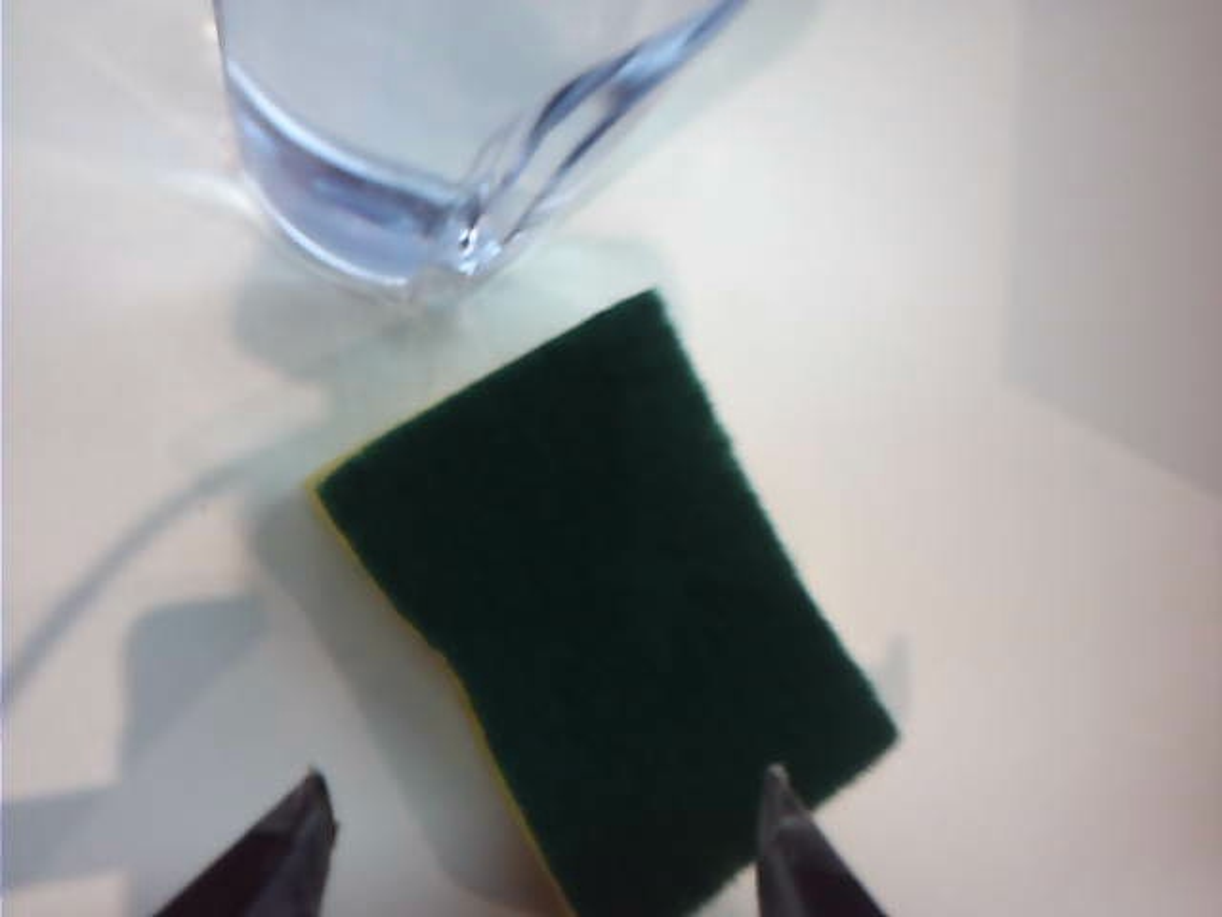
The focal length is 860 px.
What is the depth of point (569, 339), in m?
0.149
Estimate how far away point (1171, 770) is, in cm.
23.9
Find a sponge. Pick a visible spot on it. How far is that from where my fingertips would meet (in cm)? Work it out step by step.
Where the fingertips would meet: pixel (542, 808), depth ≈ 9.5 cm
Sponge: pixel (562, 524), depth ≈ 14.7 cm
Ahead = object depth − fingertip depth = 14.7 − 9.5 = 5.2 cm
Right of the fingertips ≈ -0.2 cm
Down from the fingertips ≈ -2.7 cm
Distance = √(ahead² + right² + down²) = √(5.2² + (-0.2)² + (-2.7)²) = 5.9 cm
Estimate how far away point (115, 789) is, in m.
0.148
